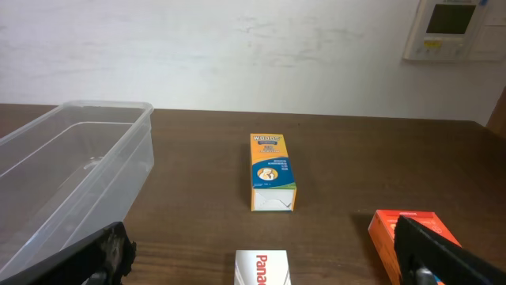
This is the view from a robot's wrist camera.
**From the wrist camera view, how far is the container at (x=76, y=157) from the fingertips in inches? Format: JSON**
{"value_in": 16.1}

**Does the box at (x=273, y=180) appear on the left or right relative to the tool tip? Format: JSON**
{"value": "right"}

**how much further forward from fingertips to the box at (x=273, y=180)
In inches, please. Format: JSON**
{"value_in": 8.3}

